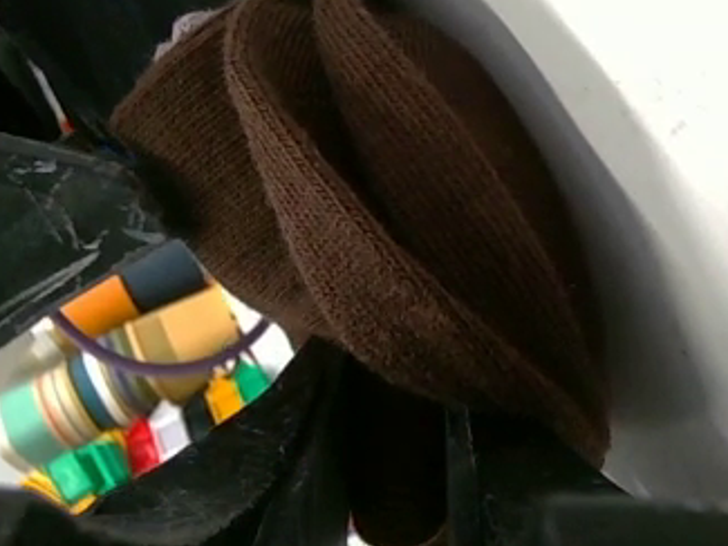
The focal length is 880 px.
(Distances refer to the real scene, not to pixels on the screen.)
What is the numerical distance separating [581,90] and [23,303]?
100 mm

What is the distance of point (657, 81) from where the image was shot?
2.61 inches

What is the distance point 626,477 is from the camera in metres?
0.125

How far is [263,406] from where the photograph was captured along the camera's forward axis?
10.3cm

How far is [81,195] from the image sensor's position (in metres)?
0.128

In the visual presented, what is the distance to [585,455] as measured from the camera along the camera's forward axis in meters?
0.099

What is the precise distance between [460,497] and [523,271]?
0.027 metres

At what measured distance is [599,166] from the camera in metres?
0.084

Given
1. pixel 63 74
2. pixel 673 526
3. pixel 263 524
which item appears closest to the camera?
pixel 673 526

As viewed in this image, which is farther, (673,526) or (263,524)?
(263,524)

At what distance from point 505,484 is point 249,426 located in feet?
0.102

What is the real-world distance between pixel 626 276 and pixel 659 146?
0.023 meters

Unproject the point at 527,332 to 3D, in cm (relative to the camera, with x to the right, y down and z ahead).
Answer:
(1.8, 0.6, 9.6)

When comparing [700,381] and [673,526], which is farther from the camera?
[700,381]

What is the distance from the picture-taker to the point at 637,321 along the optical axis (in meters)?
0.094

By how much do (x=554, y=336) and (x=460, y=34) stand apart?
0.121ft

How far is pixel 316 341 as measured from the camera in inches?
5.02

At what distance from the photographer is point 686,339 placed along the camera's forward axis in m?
0.084

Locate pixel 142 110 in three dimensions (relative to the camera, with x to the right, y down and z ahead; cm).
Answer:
(-3.1, -2.3, 12.4)

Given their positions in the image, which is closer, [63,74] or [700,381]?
[700,381]

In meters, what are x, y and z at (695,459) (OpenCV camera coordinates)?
(0.037, 0.021, 0.097)

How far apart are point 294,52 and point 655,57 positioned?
0.053 m

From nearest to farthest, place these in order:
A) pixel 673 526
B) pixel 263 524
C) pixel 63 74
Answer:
pixel 673 526
pixel 263 524
pixel 63 74
